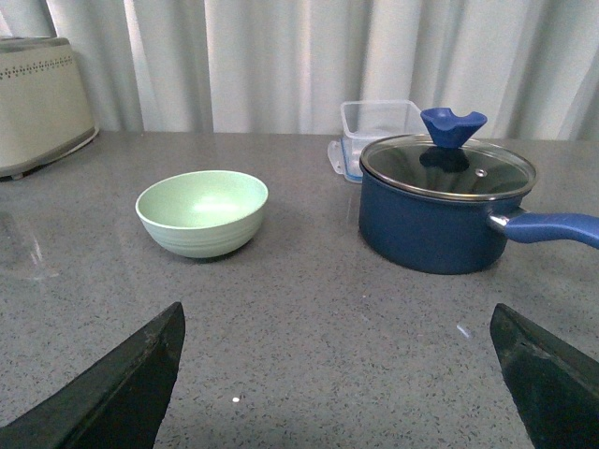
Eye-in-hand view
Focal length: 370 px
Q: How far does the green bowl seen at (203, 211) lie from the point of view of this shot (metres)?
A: That's 0.451 m.
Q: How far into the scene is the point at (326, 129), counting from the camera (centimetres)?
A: That's 75.7 cm.
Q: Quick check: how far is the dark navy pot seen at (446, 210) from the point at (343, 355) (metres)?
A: Somewhere around 0.155 m.
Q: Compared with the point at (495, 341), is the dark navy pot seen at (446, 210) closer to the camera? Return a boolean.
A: False
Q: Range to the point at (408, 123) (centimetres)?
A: Estimated at 71.8 cm.
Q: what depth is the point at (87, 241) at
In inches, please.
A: About 16.6 in from the camera.
